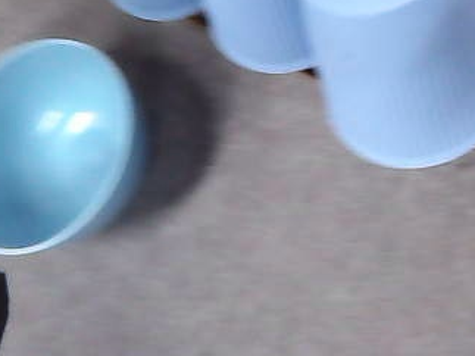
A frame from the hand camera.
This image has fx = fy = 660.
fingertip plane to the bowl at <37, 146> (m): 0.27
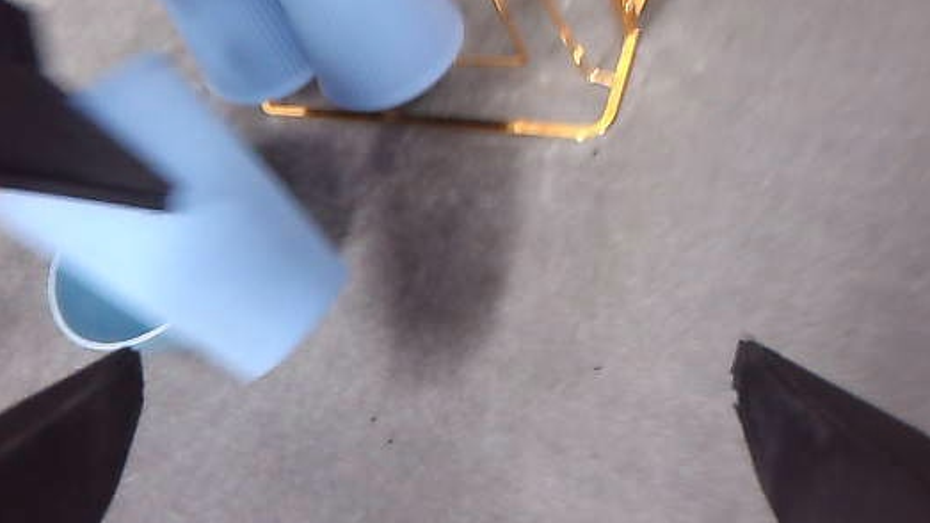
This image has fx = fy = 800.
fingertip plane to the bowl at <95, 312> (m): 0.26
